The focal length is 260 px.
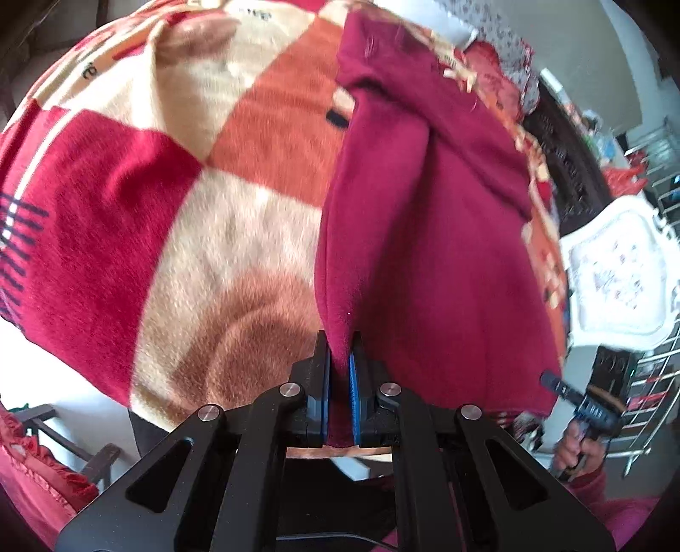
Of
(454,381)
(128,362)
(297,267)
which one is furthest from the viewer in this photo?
(454,381)

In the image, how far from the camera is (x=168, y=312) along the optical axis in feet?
0.380

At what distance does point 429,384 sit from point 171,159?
9.26 inches

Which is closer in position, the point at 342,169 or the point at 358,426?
the point at 358,426

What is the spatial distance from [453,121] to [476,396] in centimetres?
33.7

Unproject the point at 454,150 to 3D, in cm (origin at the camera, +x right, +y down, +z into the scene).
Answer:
(15.1, -16.2, 28.1)

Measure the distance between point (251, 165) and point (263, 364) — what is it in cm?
13.2

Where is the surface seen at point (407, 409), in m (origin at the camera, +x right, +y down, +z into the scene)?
(0.020, 0.038, 0.066)

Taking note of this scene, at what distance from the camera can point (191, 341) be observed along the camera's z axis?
117 mm

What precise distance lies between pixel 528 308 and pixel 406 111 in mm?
279

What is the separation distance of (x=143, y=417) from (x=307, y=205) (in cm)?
17.1

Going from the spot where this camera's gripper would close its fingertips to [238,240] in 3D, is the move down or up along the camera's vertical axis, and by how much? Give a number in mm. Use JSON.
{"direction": "up", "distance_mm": 57}

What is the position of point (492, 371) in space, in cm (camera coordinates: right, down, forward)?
(15.5, 9.3, 21.5)

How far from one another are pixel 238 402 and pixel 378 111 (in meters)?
0.276

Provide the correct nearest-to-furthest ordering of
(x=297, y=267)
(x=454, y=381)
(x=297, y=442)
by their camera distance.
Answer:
(x=297, y=442), (x=297, y=267), (x=454, y=381)

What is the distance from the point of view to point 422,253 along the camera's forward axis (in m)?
0.205

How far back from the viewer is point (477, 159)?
295mm

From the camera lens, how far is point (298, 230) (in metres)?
0.173

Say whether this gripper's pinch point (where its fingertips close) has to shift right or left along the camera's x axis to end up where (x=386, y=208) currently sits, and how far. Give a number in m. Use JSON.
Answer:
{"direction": "right", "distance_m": 0.037}

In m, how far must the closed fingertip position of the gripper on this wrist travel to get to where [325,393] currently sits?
0.056

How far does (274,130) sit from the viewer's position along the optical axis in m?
0.181

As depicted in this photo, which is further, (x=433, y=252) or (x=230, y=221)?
(x=433, y=252)

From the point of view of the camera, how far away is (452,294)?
209mm

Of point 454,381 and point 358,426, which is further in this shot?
point 454,381

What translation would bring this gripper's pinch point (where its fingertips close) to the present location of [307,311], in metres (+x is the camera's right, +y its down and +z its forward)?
(-0.018, -0.014, 0.030)

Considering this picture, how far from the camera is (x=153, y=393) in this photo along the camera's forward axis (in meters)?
0.098

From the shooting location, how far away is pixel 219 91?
0.518 feet
